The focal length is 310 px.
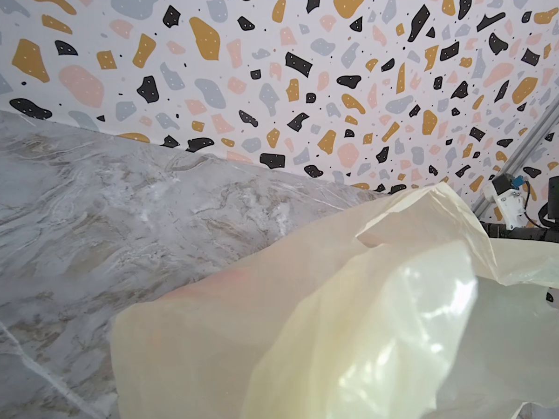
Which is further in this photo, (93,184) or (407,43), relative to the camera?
(407,43)

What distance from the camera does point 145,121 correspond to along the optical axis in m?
0.615

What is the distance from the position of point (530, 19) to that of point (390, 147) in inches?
14.66

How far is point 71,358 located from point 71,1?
0.444 meters

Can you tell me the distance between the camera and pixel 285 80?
60.6 cm

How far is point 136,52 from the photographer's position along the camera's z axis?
548 millimetres

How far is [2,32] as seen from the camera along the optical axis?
514mm

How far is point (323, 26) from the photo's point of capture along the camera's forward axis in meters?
0.560

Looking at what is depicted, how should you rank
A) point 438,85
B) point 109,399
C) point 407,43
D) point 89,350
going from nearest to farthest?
point 109,399 → point 89,350 → point 407,43 → point 438,85

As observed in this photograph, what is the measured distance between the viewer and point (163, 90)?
0.587 m

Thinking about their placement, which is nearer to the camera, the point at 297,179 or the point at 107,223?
the point at 107,223

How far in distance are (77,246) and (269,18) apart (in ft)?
1.381

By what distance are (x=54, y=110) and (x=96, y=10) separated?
170 millimetres

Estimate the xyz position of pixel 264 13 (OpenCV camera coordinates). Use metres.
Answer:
(-0.018, -0.298, 0.537)

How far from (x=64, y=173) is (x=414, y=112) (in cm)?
64.6

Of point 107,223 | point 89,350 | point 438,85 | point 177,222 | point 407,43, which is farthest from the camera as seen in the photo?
point 438,85

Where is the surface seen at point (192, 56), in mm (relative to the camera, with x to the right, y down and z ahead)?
(-135, -234, 562)

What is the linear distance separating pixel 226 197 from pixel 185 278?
0.571 ft

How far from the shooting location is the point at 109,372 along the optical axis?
0.317 m

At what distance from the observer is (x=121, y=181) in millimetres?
512

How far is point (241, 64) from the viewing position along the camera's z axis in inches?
22.81

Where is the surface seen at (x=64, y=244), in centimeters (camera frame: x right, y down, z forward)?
(-23.8, 3.9, 40.6)

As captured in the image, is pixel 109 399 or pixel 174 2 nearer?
pixel 109 399
